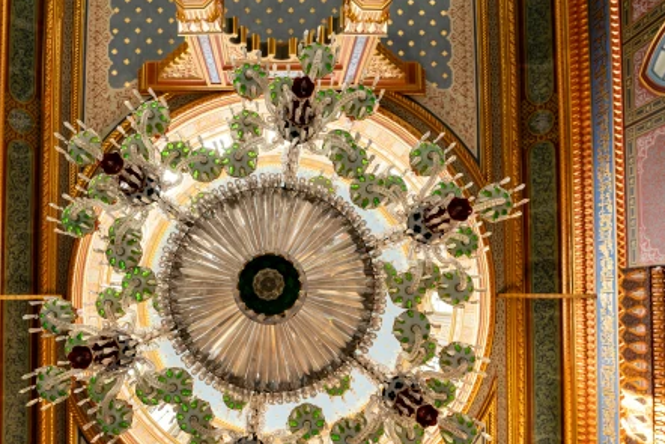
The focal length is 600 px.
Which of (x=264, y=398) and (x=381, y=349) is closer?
(x=264, y=398)

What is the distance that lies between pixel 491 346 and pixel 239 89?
5439 mm

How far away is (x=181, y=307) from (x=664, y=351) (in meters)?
5.03

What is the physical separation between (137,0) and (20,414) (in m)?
5.75

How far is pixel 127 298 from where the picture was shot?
4.48 m

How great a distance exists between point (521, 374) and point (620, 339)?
1.44 metres

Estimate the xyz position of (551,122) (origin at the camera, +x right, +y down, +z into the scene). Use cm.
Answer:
(283, -126, 834)

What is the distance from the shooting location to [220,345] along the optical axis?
4.52 m

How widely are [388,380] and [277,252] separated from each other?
128cm

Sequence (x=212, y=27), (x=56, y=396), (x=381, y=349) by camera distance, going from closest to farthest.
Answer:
(x=56, y=396) < (x=212, y=27) < (x=381, y=349)

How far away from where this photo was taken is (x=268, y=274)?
14.6ft

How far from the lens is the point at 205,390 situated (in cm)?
1037

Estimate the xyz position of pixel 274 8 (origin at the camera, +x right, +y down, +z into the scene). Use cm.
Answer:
(-81, -281, 827)

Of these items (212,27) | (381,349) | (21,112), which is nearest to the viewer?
(212,27)

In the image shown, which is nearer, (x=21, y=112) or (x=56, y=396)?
(x=56, y=396)

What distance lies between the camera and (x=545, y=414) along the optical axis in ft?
26.7

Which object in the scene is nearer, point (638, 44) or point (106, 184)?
point (106, 184)

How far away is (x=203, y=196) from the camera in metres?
4.57

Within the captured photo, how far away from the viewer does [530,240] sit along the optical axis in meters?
8.29

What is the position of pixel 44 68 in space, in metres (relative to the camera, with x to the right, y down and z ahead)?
(-3.80, -2.00, 7.76)

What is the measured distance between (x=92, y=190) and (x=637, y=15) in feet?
20.7

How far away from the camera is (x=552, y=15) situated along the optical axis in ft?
27.4

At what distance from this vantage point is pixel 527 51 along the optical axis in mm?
8418
